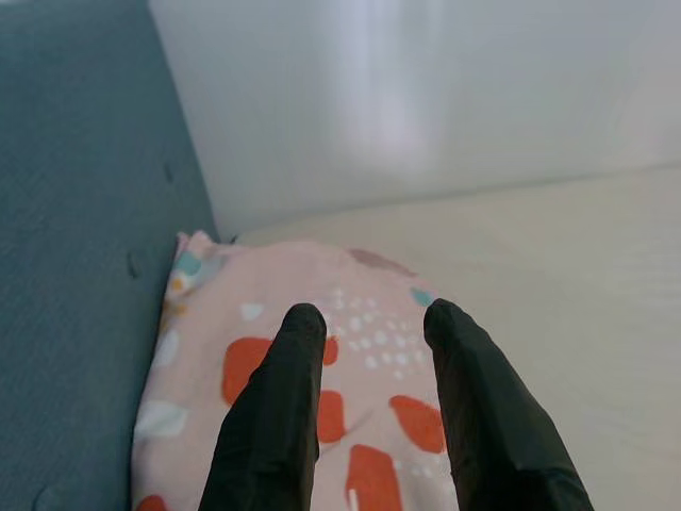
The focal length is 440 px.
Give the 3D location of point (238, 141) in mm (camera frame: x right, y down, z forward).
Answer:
(-200, -219, 819)

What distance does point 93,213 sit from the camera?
1.099 feet

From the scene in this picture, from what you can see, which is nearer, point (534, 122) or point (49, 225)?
point (49, 225)

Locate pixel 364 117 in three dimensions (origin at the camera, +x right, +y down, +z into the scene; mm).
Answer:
(40, -270, 840)

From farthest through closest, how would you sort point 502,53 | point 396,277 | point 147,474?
point 502,53 → point 396,277 → point 147,474

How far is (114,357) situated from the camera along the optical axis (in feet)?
1.060

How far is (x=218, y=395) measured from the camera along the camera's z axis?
0.347 metres

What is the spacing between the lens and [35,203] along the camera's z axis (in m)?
0.264

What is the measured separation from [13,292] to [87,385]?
3.30 inches

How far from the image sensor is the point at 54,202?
0.285 meters

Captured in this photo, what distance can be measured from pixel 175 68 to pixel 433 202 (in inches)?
22.12

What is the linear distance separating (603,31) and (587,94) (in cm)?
11.6

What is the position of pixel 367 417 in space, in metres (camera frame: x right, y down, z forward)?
(0.020, 0.136, 0.362)

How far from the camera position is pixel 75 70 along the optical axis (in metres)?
0.351

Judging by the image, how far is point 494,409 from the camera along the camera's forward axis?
0.068 m

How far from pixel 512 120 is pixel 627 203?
294 millimetres

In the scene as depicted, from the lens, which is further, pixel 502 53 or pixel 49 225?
pixel 502 53

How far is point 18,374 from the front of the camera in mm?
222

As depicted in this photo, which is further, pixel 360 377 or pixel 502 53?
pixel 502 53

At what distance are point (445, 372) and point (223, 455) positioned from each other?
0.045 meters

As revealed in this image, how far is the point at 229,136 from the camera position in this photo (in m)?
0.813

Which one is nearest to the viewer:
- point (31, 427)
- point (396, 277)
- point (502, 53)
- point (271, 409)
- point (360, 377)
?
point (271, 409)

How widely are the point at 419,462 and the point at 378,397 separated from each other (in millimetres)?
63
